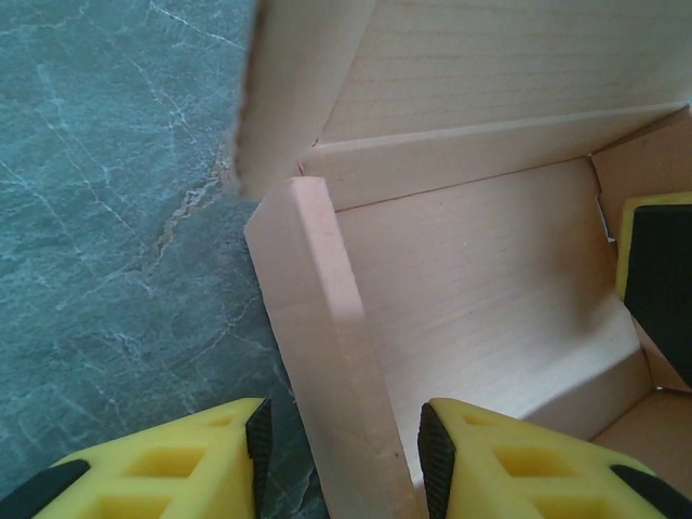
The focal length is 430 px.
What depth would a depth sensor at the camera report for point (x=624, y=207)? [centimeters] 14.3 cm
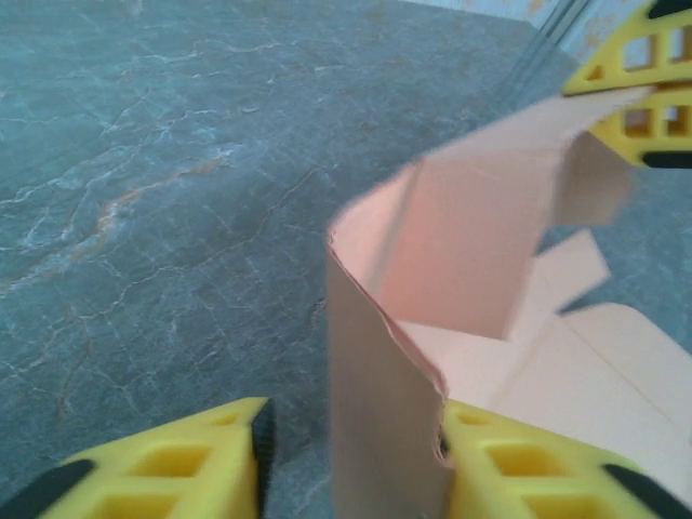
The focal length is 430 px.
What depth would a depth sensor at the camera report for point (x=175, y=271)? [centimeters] 19.2 cm
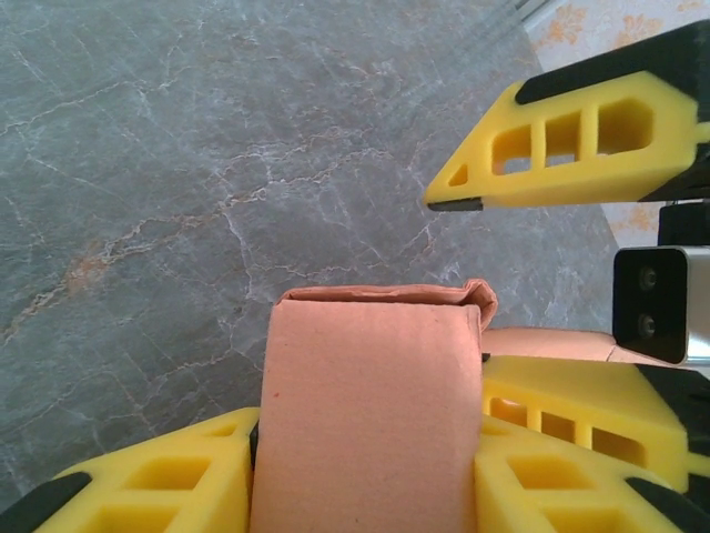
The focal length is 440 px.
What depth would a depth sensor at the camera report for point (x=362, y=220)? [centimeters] 24.8 cm
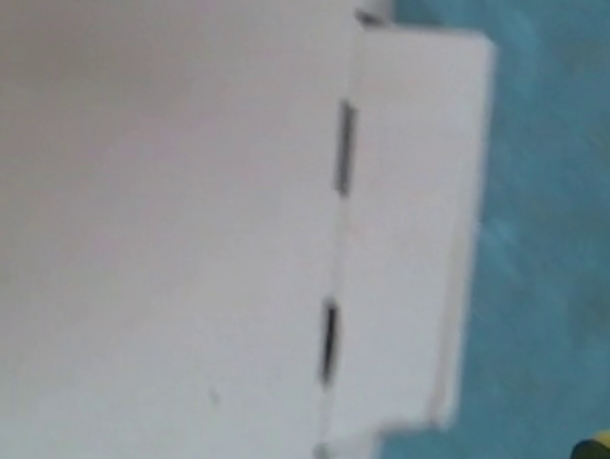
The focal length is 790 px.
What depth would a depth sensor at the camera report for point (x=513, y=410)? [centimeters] 32.5 cm
